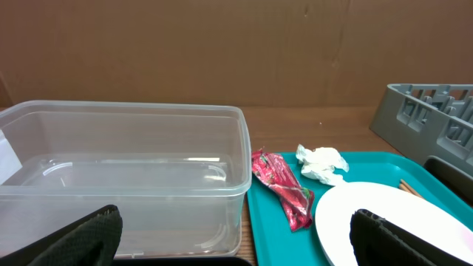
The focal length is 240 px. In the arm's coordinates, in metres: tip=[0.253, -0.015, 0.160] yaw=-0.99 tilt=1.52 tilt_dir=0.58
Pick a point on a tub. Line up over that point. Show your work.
Tub: at (126, 170)
Going straight down, the gripper lands: below the picture
Offset right in the picture ~ -0.164 m
Offset up in the picture ~ 0.232 m
Picture right, in the arm's axes = (cos(yaw), sin(yaw)) = (cos(-0.99), sin(-0.99)) = (0.549, -0.836)
Picture up, in the arm's axes = (-sin(yaw), cos(yaw)) = (0.836, 0.549)
Move = offset right * picture right + offset up * picture up = -0.164 * (0.549, -0.836) + 0.232 * (0.836, 0.549) = (0.104, 0.264) m
New position = tip + move = (0.253, -0.015) + (0.104, 0.264) = (0.357, 0.249) m
Length of the move = sqrt(0.104**2 + 0.264**2) = 0.284 m
Lined up before the move (within 0.02 m)? 0.284 >= 0.02, so no
